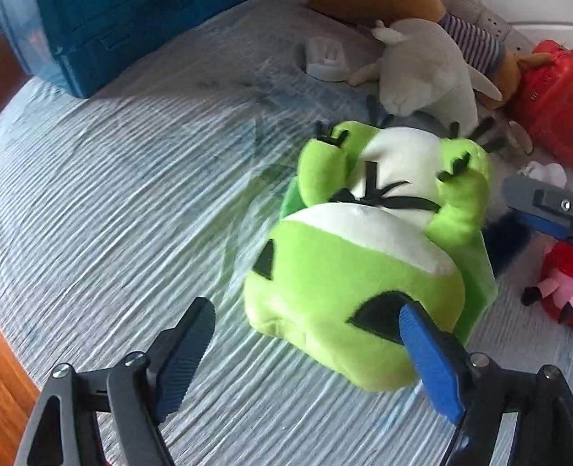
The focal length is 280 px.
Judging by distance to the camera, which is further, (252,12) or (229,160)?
(252,12)

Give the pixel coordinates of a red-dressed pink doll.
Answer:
[570,289]

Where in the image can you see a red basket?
(566, 105)

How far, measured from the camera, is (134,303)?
211mm

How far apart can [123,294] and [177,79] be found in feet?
0.958

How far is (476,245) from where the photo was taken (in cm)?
15.6

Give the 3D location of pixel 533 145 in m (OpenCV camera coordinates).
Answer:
(0.555, -0.198, 0.428)

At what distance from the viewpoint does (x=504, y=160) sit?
0.370m

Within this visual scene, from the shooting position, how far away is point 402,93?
308 millimetres

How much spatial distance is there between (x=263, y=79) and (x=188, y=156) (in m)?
0.162

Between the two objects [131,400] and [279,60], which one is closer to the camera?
[131,400]

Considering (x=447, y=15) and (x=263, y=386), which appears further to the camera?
(x=447, y=15)

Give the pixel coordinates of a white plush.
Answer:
(429, 78)

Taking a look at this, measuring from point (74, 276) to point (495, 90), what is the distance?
591 mm

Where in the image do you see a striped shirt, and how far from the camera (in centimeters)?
[474,44], 35.7 centimeters

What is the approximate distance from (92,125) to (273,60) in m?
0.276

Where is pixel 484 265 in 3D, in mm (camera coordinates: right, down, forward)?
(136, 23, 159)

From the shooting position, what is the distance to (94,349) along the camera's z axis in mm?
187

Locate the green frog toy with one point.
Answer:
(364, 265)

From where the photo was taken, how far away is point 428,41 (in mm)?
307

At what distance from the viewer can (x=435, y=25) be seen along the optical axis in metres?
0.330

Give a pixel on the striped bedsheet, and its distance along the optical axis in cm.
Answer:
(99,202), 24.2 cm

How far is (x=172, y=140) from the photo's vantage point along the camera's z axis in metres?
0.284
